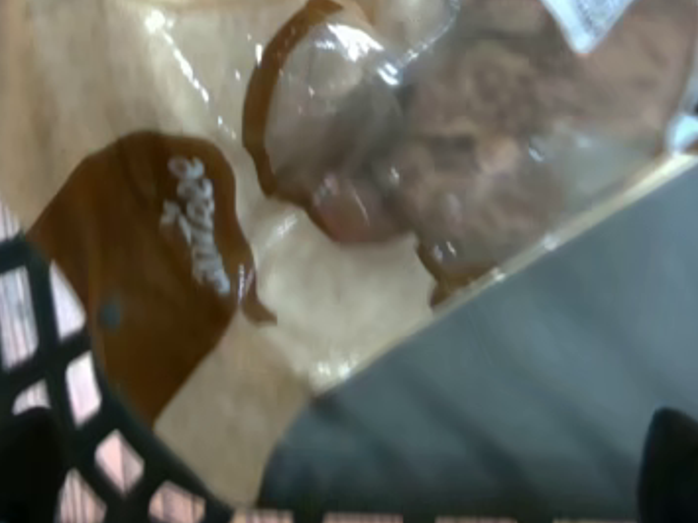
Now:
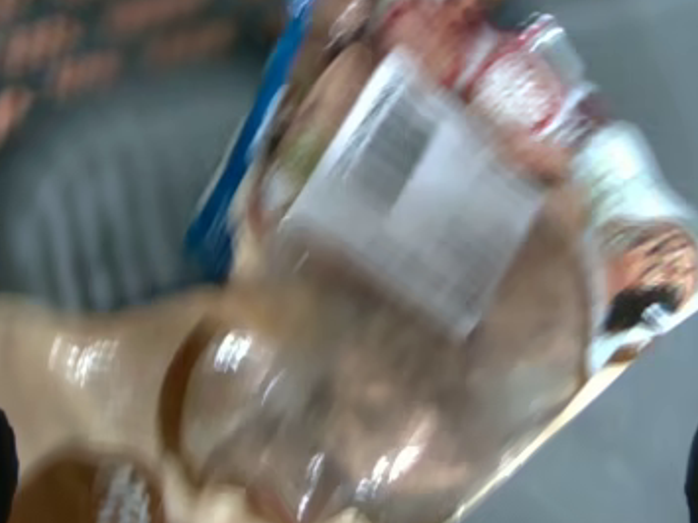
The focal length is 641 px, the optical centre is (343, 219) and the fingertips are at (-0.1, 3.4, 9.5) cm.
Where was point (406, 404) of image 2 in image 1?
[489, 139]
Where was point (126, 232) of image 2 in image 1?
out of view
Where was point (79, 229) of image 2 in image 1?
out of view
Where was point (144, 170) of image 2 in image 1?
out of view
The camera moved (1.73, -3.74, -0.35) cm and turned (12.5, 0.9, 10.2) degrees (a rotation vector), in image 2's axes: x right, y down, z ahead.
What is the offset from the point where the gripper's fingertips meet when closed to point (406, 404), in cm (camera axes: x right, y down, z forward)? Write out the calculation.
Match in image 1: (489, 139)
Lens distortion: small
Without the rotation = (489, 139) rotated by (-12.5, -0.9, -10.2) degrees = (474, 255)
Parallax in y = 255 - 404 = -149 px
Pixels from centre = 255 - 219 = 36 px
Depth = (focal length * move down - pixels from centre * move ahead) / parallax = (641 * (-3.74) - 36 * (-0.35)) / (-149) = (-2397.34 - (-12.6)) / (-149) = -2384.74 / (-149) = 16.0 cm
Right of the camera = (x - centre x) * depth / focal length = (406 - 343) * 16.0 / 641 = 1.6 cm
Down from the camera = (y - centre y) * depth / focal length = (404 - 219) * 16.0 / 641 = 4.6 cm
Offset = (right, down, depth) - fingertips = (1.6, 4.6, 16.0) - (-0.1, 3.4, 9.5) = (1.7, 1.2, 6.5) cm
Is that point where the fingertips would close? no
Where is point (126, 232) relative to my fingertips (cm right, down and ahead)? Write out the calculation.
Match in image 1: out of view, so can't triangulate
Estimated depth ~ 23.0 cm
Right of the camera = (x - centre x) * depth / focal length = (126 - 343) * 23.0 / 641 = -7.8 cm
Down from the camera = (y - centre y) * depth / focal length = (232 - 219) * 23.0 / 641 = 0.5 cm
Offset = (right, down, depth) - fingertips = (-7.8, 0.5, 23.0) - (-0.1, 3.4, 9.5) = (-7.7, -2.9, 13.5) cm
Is that point where the fingertips would close? no
